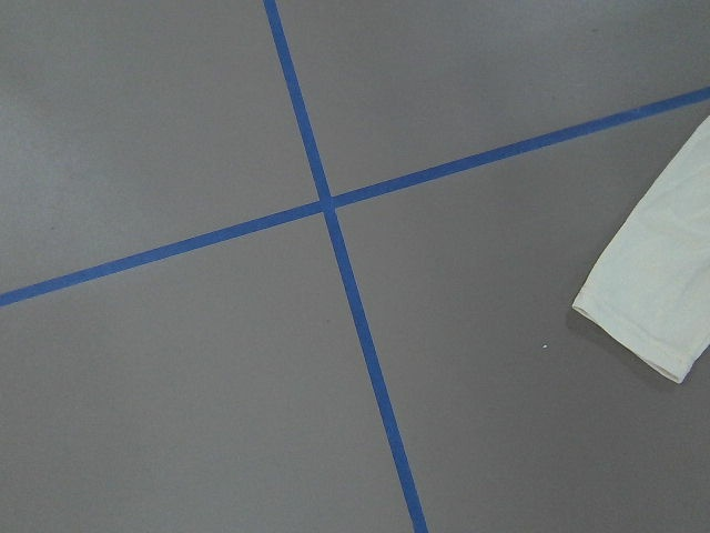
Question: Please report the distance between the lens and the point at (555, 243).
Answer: roughly 41.5 cm

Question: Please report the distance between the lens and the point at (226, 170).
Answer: roughly 43.4 cm

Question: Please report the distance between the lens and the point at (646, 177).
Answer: roughly 41.9 cm

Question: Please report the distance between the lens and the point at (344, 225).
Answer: roughly 42.3 cm

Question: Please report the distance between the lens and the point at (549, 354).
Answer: roughly 40.3 cm

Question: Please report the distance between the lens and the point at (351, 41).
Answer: roughly 44.5 cm

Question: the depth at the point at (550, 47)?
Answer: roughly 43.7 cm

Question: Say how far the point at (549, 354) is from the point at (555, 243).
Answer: roughly 8.9 cm

